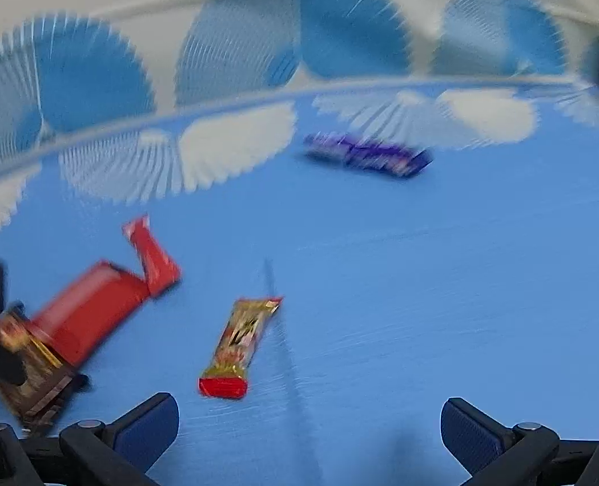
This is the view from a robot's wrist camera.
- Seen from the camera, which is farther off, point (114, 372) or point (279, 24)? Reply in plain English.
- Point (279, 24) is further away.
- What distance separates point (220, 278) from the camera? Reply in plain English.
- Looks like 0.274 meters.
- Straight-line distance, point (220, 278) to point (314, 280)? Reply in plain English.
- Around 0.061 meters, point to point.
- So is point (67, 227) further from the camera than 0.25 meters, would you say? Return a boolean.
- True
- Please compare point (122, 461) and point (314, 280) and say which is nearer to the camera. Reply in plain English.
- Point (122, 461) is nearer the lens.
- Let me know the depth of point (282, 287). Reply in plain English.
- It's 0.263 meters away.
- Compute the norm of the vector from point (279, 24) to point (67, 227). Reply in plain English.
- The distance is about 0.312 meters.
